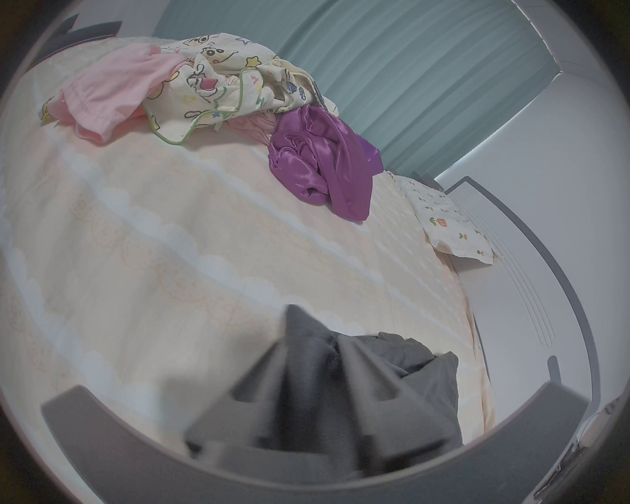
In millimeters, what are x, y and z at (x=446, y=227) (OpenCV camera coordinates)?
(527, -97, 572)

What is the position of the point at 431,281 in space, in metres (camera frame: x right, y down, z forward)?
(0.289, 0.072, 0.367)

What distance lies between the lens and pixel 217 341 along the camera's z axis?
0.236 ft

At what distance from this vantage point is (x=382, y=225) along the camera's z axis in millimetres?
321

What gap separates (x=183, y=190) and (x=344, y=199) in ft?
0.56

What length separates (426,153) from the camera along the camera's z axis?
114.7 centimetres

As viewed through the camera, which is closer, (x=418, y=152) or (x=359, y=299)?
(x=359, y=299)

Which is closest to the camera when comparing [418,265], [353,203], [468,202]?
[353,203]

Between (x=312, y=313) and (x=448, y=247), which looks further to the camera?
(x=448, y=247)

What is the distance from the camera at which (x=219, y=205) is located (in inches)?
4.45

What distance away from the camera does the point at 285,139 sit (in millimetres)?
185

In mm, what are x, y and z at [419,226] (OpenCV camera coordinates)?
(399, -96, 582)

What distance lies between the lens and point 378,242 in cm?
26.1

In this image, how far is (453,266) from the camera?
0.71 m

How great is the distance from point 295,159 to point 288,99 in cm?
8.5

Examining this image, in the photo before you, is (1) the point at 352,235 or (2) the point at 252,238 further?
(1) the point at 352,235

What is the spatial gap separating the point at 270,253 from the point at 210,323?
63 millimetres

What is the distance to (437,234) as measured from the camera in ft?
1.81

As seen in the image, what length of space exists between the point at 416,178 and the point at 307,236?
5.094ft

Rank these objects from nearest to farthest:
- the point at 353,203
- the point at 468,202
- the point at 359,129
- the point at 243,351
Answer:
the point at 243,351, the point at 353,203, the point at 468,202, the point at 359,129

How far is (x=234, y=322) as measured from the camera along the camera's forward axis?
0.270 ft

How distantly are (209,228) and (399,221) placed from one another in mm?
467

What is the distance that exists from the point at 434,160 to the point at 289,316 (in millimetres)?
1711
